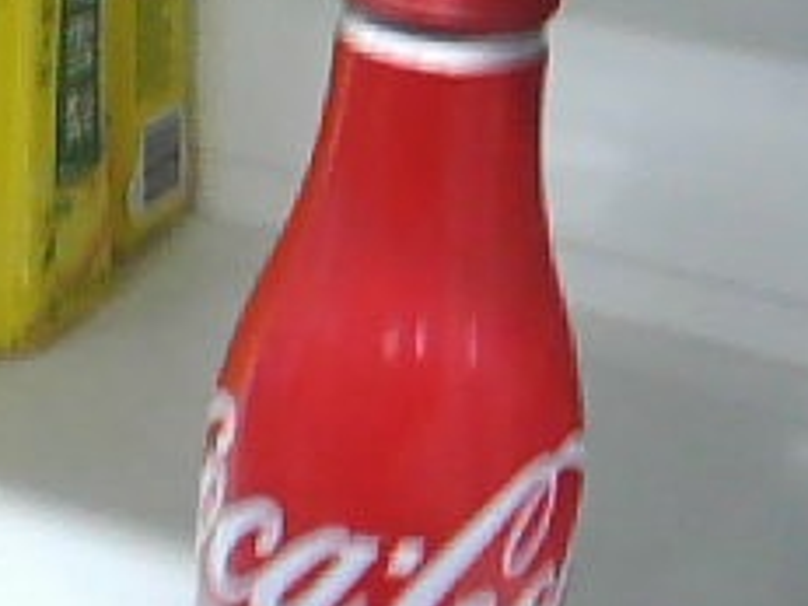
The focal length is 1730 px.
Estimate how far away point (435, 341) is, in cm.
22.2
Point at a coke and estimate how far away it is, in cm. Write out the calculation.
Position in the image: (393, 474)
Endpoints: (211, 409), (577, 440)
Apparent size = √((577 - 211)² + (440 - 409)²) = 367 px
Physical size ≈ 4.9 cm
Depth = focal length × physical size / apparent size = 1730 × 4.9 / 367 = 23.1 cm
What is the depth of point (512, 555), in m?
0.228
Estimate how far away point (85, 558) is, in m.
0.409
